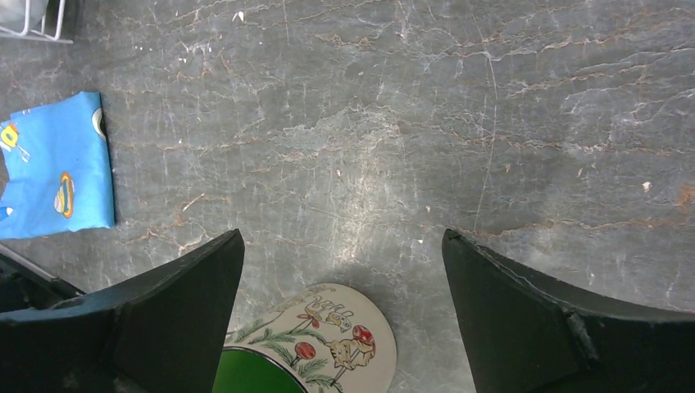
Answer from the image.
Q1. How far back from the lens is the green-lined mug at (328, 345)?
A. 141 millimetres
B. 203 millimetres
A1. B

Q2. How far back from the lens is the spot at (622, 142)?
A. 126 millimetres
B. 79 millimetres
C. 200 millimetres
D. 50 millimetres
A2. C

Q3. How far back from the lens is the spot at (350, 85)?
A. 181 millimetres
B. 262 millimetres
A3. B

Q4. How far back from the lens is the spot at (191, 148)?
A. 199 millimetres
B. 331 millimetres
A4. B

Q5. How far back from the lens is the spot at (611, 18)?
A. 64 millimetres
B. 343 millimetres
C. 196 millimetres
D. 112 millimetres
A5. C

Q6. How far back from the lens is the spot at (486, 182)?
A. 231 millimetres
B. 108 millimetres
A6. A

